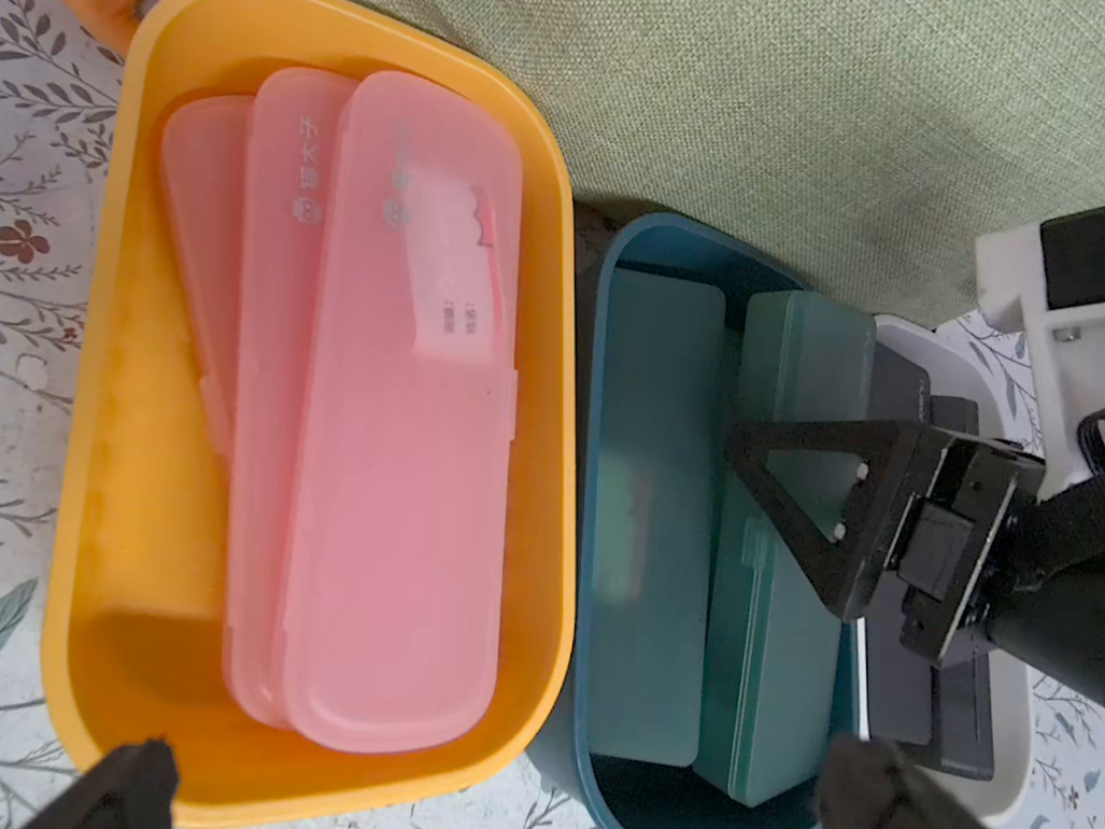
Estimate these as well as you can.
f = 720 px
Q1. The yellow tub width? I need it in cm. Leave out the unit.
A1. 15.7

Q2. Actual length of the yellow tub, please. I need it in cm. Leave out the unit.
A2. 24.1

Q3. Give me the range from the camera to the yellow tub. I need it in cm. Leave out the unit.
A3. 24.0

